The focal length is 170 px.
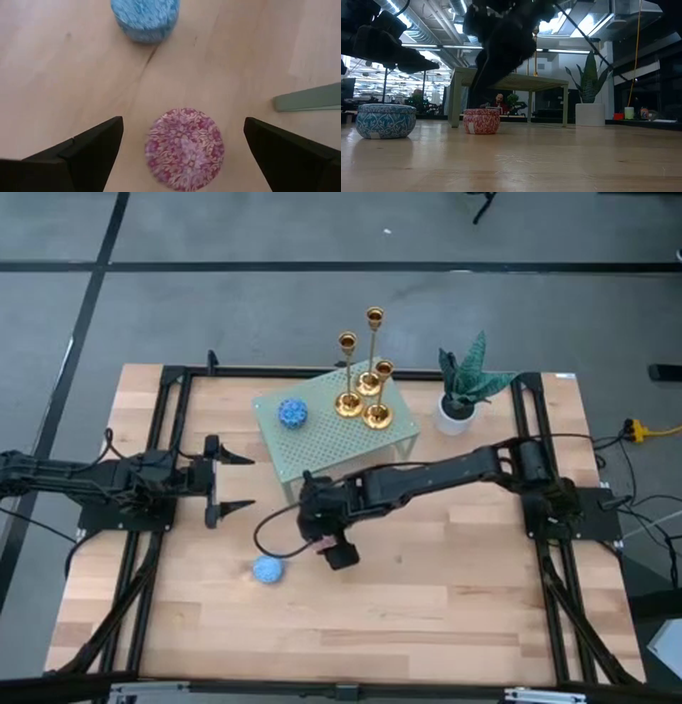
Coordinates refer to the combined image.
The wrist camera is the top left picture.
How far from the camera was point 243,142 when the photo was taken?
0.175 metres

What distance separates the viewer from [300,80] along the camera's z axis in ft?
0.624

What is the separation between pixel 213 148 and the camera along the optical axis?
133mm

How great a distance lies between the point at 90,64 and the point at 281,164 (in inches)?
7.01

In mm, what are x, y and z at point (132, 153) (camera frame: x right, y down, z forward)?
(-36, 55, 166)

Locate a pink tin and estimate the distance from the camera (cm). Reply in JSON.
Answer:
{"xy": [185, 149], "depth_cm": 13.0}

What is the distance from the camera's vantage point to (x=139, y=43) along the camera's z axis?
0.185 m

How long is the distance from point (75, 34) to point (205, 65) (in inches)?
5.60

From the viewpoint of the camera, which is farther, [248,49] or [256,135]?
[248,49]

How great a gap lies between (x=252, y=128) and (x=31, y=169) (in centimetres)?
9.9

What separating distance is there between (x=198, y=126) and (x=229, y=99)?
63 mm

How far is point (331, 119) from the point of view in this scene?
0.607 feet

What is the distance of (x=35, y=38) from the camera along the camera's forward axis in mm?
179

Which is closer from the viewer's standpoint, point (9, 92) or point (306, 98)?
point (306, 98)

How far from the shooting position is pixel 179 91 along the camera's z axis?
17.9cm

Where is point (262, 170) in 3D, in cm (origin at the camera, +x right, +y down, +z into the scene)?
(4.8, 3.9, 9.1)

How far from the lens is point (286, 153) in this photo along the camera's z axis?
7.4 cm

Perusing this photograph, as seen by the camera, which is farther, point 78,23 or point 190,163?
point 78,23
